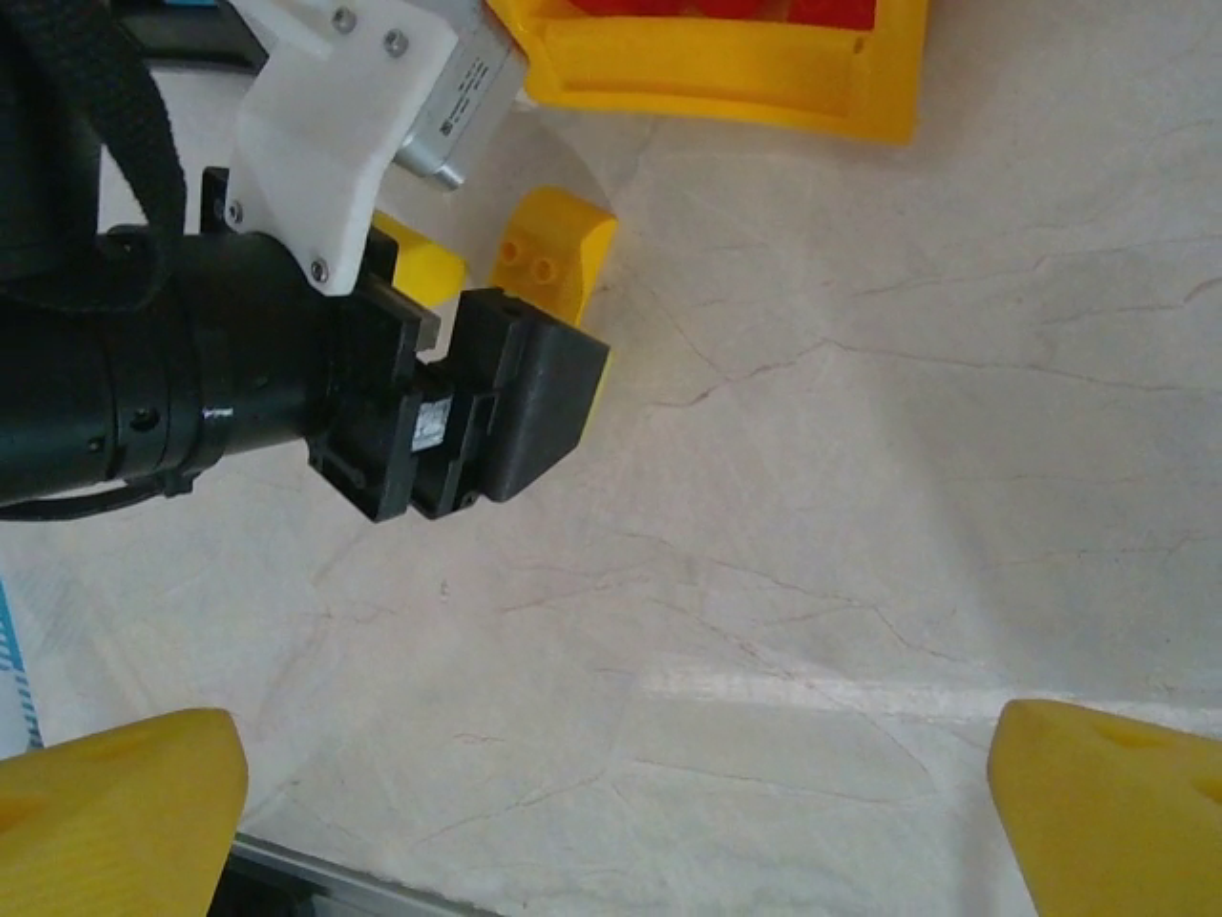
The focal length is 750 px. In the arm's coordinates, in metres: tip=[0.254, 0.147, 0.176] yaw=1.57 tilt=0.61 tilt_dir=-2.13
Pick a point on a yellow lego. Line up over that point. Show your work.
Yellow lego: at (554, 251)
Spot straight below the gripper: (883, 501)
Offset right in the image ≈ -0.107 m
Offset up in the image ≈ 0.082 m
Image right, in the arm's axes = (cos(yaw), sin(yaw)) = (cos(1.57), sin(1.57)) = (0.001, 1.000)
Image up, in the arm's axes = (-sin(yaw), cos(yaw)) = (-1.000, 0.001)
Move = offset right × image right + offset up × image up = -0.107 × (0.001, 1.000) + 0.082 × (-1.000, 0.001) = (-0.082, -0.107) m
Goal = tip + move = (0.254, 0.147) + (-0.082, -0.107) = (0.172, 0.040) m
Length of the move = √((-0.082)² + (-0.107)²) = 0.135 m
Lined up before moving (within 0.02 m)? 0.135 ≥ 0.02, so no
